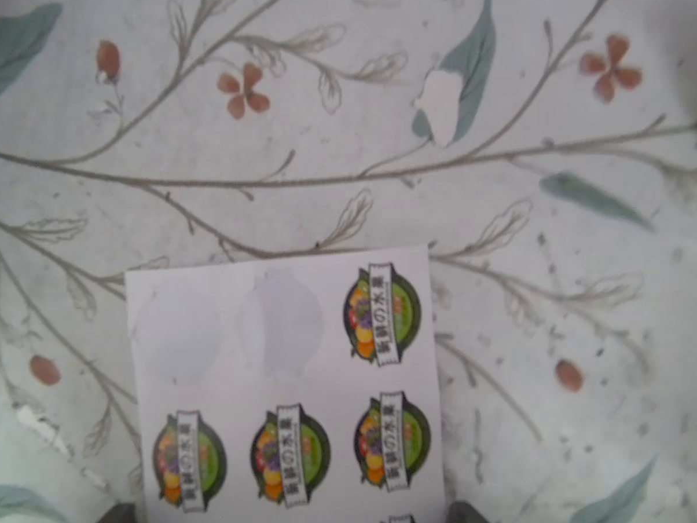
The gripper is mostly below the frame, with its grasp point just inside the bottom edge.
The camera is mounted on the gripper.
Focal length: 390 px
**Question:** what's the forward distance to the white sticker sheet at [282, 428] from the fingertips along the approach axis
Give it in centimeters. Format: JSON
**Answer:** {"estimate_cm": 0.8}

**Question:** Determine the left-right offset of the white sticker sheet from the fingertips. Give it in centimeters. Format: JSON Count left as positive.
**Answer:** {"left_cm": 0.4}

